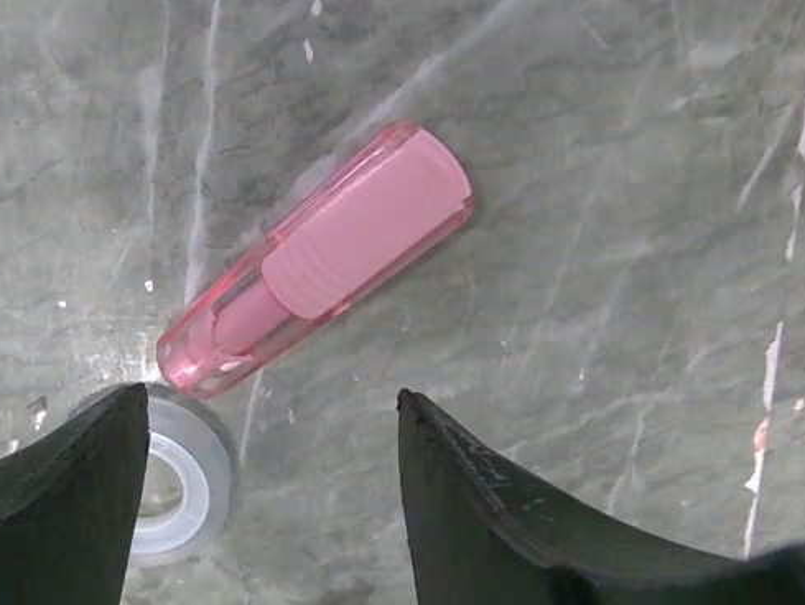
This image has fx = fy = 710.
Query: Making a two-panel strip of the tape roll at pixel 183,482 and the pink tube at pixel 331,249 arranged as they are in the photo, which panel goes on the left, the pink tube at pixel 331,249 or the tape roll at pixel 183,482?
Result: the tape roll
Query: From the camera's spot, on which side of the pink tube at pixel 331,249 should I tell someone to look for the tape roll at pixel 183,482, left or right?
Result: left
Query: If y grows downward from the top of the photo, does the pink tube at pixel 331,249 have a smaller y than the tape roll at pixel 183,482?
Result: yes
